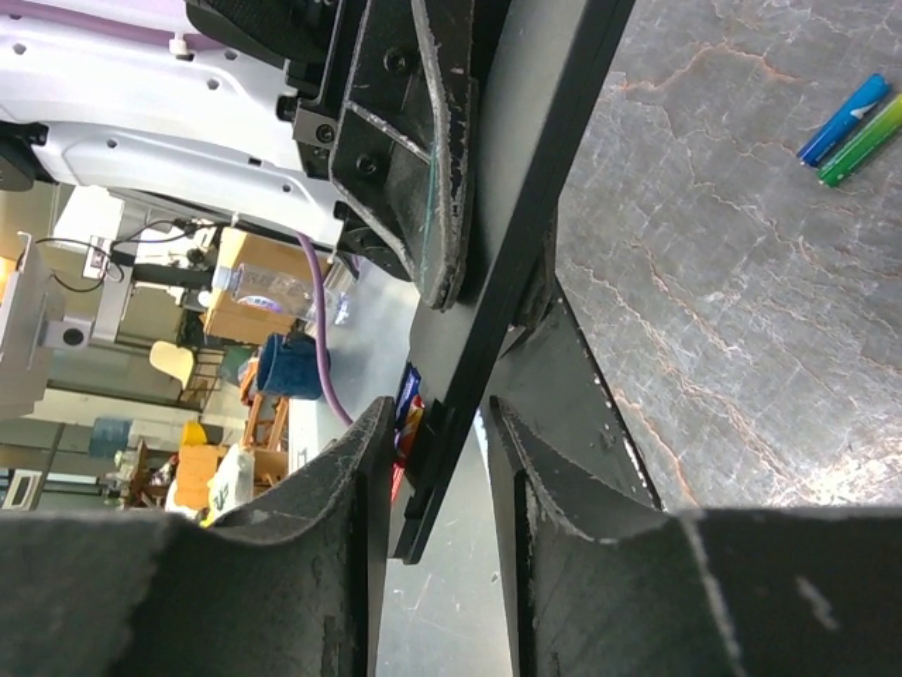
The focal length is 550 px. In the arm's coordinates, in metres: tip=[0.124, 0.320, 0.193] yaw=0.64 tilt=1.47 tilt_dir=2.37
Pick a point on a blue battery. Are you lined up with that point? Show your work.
Blue battery: pixel (875, 88)
Going straight down, the gripper lands at: (793, 488)
Offset right in the image ≈ 0.091 m
Offset up in the image ≈ 0.156 m
Image right, in the arm's axes = (cos(yaw), sin(yaw)) = (cos(0.64), sin(0.64)) = (0.802, 0.597)
Image up, in the arm's axes = (-sin(yaw), cos(yaw)) = (-0.597, 0.802)
Move = offset right × image right + offset up × image up = 0.091 × (0.802, 0.597) + 0.156 × (-0.597, 0.802) = (-0.020, 0.179) m
Goal = tip + move = (0.124, 0.320) + (-0.020, 0.179) = (0.104, 0.499) m
Distance to move = √((-0.020)² + 0.179²) = 0.180 m
Lined up (within 0.02 m)? 0.180 ≥ 0.02, so no
